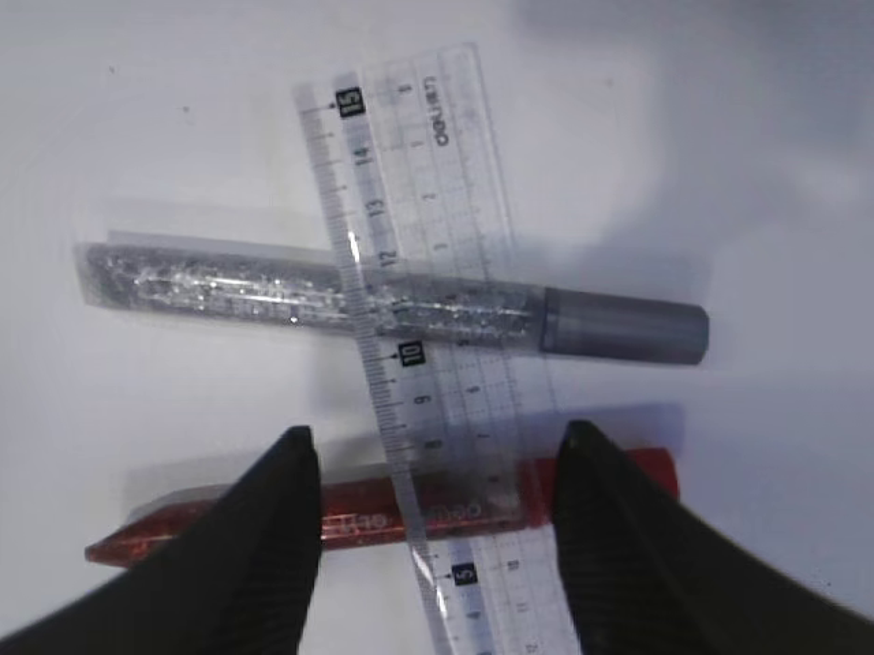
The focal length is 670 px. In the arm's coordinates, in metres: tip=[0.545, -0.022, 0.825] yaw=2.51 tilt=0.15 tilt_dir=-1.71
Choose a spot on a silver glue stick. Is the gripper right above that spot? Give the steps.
Silver glue stick: at (384, 302)
Where the gripper would land: (438, 393)
Offset right in the image ≈ -0.011 m
Offset up in the image ≈ 0.020 m
Image right, in the arm's axes = (cos(yaw), sin(yaw)) = (cos(2.51), sin(2.51)) = (-0.807, 0.590)
Image up, in the arm's axes = (-sin(yaw), cos(yaw)) = (-0.590, -0.807)
Move = offset right × image right + offset up × image up = -0.011 × (-0.807, 0.590) + 0.020 × (-0.590, -0.807) = (-0.003, -0.023) m
Target = tip + move = (0.545, -0.022) + (-0.003, -0.023) = (0.542, -0.045) m
Length of the move = √((-0.003)² + (-0.023)²) = 0.023 m
Lined up (within 0.02 m)? 0.023 ≥ 0.02, so no
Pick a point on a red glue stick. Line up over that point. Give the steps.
Red glue stick: at (370, 512)
Where the gripper would land: (438, 393)
Offset right in the image ≈ -0.014 m
Offset up in the image ≈ -0.026 m
Image right, in the arm's axes = (cos(yaw), sin(yaw)) = (cos(2.51), sin(2.51)) = (-0.807, 0.590)
Image up, in the arm's axes = (-sin(yaw), cos(yaw)) = (-0.590, -0.807)
Move = offset right × image right + offset up × image up = -0.014 × (-0.807, 0.590) + (-0.026) × (-0.590, -0.807) = (0.027, 0.013) m
Target = tip + move = (0.545, -0.022) + (0.027, 0.013) = (0.572, -0.009) m
Length of the move = √(0.027² + 0.013²) = 0.030 m
Lined up to begin with (within 0.02 m)? 0.030 ≥ 0.02, so no
